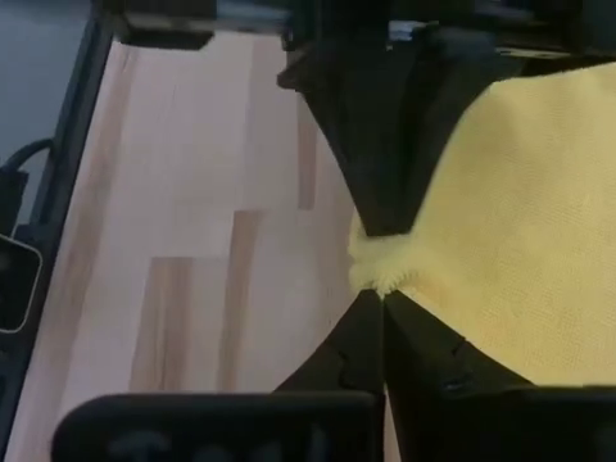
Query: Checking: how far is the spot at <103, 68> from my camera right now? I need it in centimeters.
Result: 28.2 centimeters
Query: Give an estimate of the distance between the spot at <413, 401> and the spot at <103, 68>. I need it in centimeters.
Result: 29.4 centimeters
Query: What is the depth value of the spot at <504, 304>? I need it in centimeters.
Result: 18.6 centimeters
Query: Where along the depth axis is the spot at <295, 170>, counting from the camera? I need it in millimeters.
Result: 235 millimeters
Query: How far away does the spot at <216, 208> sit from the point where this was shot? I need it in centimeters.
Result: 23.3 centimeters
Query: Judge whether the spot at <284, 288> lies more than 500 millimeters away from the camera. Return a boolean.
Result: false
